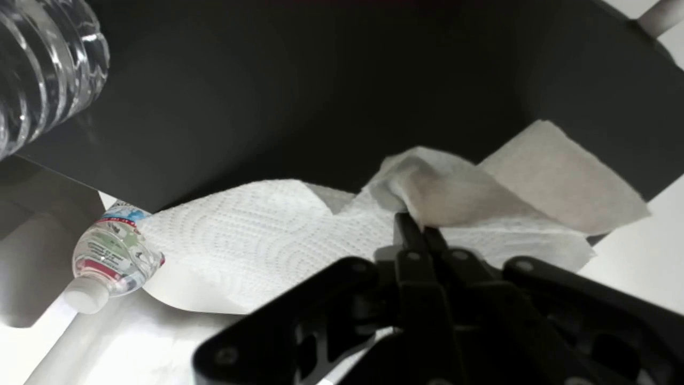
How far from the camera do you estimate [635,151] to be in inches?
7.29

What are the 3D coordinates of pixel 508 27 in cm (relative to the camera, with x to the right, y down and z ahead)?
(6.7, -6.8, 15.9)

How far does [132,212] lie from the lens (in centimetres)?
32.5

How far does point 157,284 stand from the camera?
552 millimetres

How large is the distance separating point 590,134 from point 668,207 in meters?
0.270

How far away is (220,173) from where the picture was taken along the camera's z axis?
0.685ft

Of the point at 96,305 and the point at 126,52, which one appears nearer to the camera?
the point at 126,52

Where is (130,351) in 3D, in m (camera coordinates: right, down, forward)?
(-0.309, 0.225, 0.565)

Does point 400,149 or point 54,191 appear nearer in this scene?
point 400,149

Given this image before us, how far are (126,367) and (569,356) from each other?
0.634 m

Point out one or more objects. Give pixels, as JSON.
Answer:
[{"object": "crumpled white paper towel", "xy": [266, 230]}]

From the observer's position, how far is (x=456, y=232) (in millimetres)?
160

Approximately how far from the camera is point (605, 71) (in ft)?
0.545

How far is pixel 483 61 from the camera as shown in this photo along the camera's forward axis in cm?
16.7

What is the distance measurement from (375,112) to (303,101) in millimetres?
34

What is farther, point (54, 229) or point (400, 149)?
point (54, 229)

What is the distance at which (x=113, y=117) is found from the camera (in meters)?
0.193

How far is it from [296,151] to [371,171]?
4.0 centimetres
